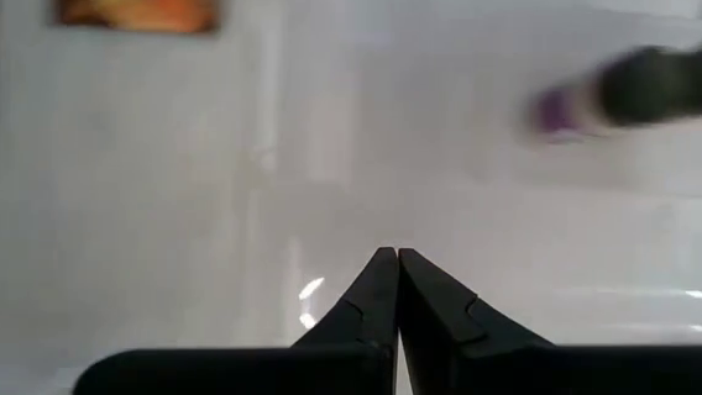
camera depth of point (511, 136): 13.0 inches
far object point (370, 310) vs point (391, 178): point (391, 178)
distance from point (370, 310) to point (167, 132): 11.3 inches
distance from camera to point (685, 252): 13.4 inches
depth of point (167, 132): 12.2 inches
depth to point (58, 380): 11.9 inches
